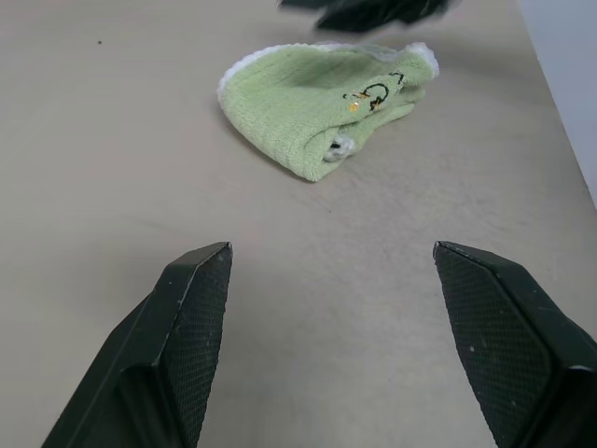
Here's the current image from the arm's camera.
the surface at <459, 135> depth (from camera) ... 303 mm
farther from viewpoint the surface at <326, 433> vs the towel located at <323, 104> ... the towel located at <323, 104>
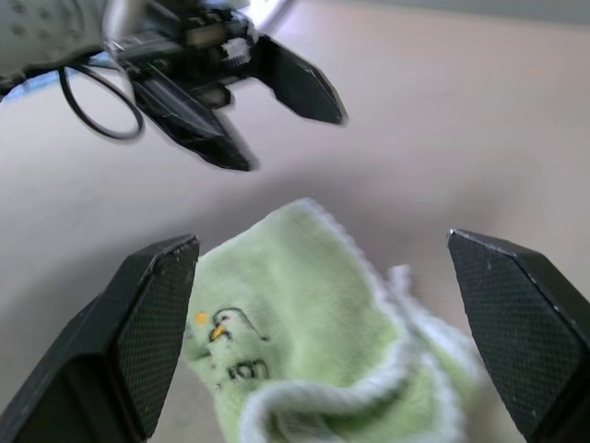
the surface at <230, 140> depth (from camera) ... 151 mm
farther from viewpoint the surface at <561, 339> vs the surface at <89, 53> ... the surface at <89, 53>
